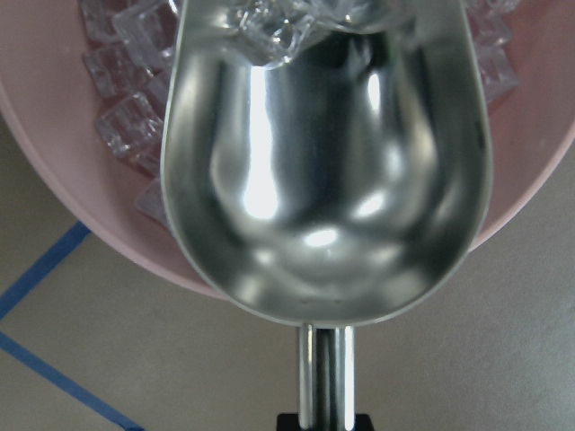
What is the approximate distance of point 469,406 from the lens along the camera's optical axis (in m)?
0.320

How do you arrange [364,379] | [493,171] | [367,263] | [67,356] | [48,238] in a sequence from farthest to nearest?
1. [364,379]
2. [67,356]
3. [48,238]
4. [493,171]
5. [367,263]

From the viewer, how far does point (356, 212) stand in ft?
0.485

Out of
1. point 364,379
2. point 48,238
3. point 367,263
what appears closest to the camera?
point 367,263

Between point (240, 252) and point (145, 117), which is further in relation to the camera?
point (145, 117)

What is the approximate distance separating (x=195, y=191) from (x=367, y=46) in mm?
83

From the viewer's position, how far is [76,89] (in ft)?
0.528

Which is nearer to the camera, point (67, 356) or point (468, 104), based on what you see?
point (468, 104)

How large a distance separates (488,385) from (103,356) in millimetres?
277

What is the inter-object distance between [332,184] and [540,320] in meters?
0.238

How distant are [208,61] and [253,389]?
22.7cm

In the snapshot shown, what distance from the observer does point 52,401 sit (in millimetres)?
276

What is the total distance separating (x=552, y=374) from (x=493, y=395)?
0.048m

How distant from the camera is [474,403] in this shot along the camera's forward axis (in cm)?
31.9

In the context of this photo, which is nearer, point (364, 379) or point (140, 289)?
point (140, 289)

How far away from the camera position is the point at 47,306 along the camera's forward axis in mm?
252

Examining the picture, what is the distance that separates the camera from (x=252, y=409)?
0.298 m

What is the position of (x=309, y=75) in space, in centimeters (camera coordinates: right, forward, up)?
(0.8, 15.6, 5.2)

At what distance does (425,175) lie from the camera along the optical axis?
0.486ft

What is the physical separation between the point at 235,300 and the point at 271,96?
0.250 feet

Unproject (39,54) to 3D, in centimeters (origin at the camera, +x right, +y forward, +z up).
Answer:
(-8.6, 14.3, 5.5)

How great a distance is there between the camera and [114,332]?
0.264 metres

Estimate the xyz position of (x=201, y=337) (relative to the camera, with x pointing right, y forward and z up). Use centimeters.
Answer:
(-5.7, 27.2, -8.1)
